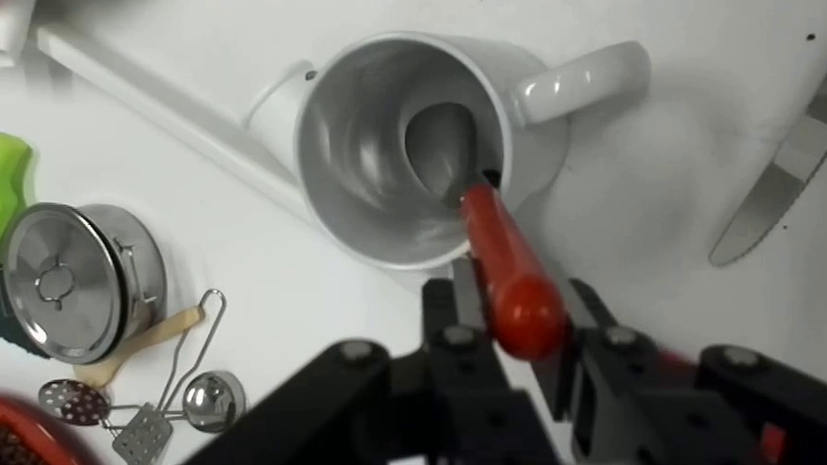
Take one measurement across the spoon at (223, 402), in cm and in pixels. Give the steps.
Actual size ≈ 3.7 cm
Edge pixels: (183, 402), (245, 402)
Size in the image = 245 − 183 = 62 px
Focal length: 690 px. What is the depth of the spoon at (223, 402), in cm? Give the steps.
Distance = focal length × actual size / size in the image = 690 × 3.7 / 62 = 41.2 cm
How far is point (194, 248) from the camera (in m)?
0.41
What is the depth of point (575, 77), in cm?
22.5
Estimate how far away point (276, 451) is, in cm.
9.7
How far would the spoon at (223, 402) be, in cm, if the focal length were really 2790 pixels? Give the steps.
Distance = focal length × actual size / size in the image = 2790 × 3.7 / 62 = 166.5 cm
